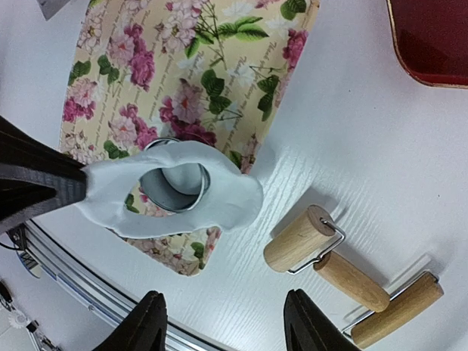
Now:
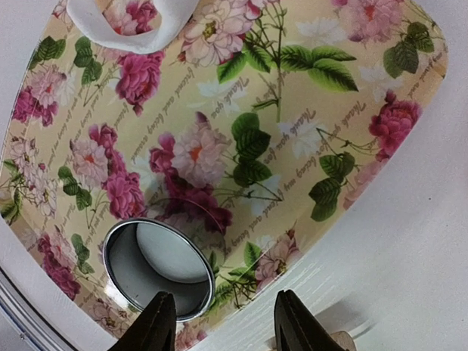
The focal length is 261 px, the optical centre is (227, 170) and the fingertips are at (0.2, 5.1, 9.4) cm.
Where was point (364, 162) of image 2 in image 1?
[282, 76]
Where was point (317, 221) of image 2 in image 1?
[264, 121]
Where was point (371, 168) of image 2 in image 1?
[285, 77]
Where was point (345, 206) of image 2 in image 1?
[276, 105]
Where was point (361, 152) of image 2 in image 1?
[281, 71]
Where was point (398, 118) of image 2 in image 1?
[296, 43]
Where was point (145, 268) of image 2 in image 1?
[171, 191]
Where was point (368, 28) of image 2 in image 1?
out of view
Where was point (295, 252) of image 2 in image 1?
[256, 145]
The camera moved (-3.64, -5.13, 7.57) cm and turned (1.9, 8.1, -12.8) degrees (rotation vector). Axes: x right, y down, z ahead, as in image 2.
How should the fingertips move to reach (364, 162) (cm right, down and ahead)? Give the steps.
Same point in image 1: (282, 76)
Lens distortion: noticeable, but triangulation still works here
Without the rotation = (282, 76) rotated by (-1.9, -8.1, 12.8) degrees = (262, 98)
Parallax in x = 262 - 364 = -102 px
Pixels from centre = 262 - 227 = 35 px
Depth = (focal length × move right - pixels from centre × move ahead) / parallax = (261 × (-3.64) - 35 × 7.57) / (-102) = (-950.04 - 264.95) / (-102) = -1214.99 / (-102) = 11.9 cm
Right of the camera ≈ 6.9 cm
Down from the camera ≈ -0.4 cm
From the fingertips = (right, down, depth) - fingertips = (6.9, -0.4, 11.9) - (0.2, 5.1, 9.4) = (6.7, -5.5, 2.5) cm
Would closing now pinch that exact spot? no
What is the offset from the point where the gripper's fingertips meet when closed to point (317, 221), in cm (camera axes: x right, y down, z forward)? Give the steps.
Same point in image 1: (264, 121)
Lens distortion: small
Without the rotation = (264, 121) rotated by (-1.9, -8.1, 12.8) degrees = (236, 136)
Parallax in y = 136 - 221 = -85 px
Pixels from centre = 136 - 170 = -34 px
Depth = (focal length × move down - pixels from centre × move ahead) / parallax = (261 × (-5.13) - (-34) × 7.57) / (-85) = (-1338.93 - (-257.38)) / (-85) = -1081.55 / (-85) = 12.7 cm
Right of the camera ≈ 4.6 cm
Down from the camera ≈ 2.6 cm
From the fingertips = (right, down, depth) - fingertips = (4.6, 2.6, 12.7) - (0.2, 5.1, 9.4) = (4.4, -2.5, 3.3) cm
Would closing now pinch that exact spot? no
